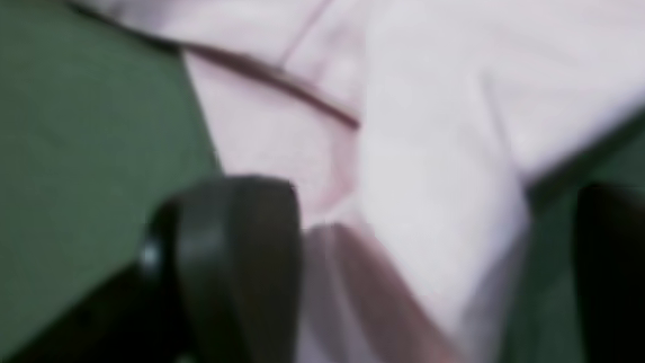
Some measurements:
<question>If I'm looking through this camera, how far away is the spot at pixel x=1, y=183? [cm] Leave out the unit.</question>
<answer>15.6</answer>
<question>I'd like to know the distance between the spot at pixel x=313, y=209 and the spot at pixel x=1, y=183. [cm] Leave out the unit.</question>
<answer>7.2</answer>
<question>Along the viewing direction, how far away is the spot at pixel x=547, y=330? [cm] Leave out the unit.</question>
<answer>13.4</answer>
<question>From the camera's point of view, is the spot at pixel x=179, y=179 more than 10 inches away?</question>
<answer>No.</answer>
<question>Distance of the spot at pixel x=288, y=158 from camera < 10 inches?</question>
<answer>Yes.</answer>
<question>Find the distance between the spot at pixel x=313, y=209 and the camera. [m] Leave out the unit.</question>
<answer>0.141</answer>
